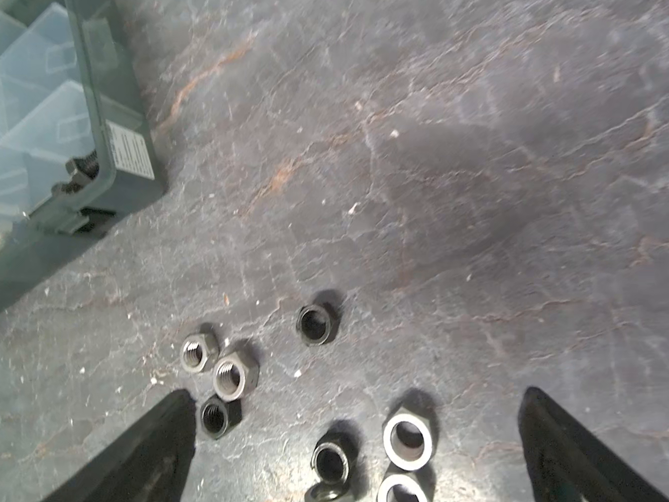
Question: To place the white label at the silver nut at pixel x=330, y=500, which direction across the image would it travel, left or right?
Answer: Right.

Question: Someone wants to drag the white label to the black nut at pixel x=316, y=324. Do they drag it right or left in the picture?
Answer: Right.

Question: The black nut at pixel x=316, y=324 stays where it is. Does the silver nut at pixel x=330, y=500 need to move up or down in the image to get there?
Answer: Up.

Question: Is the black nut at pixel x=316, y=324 narrow enough to fit between the fingers when they open to 1 centimetre?
Answer: No.

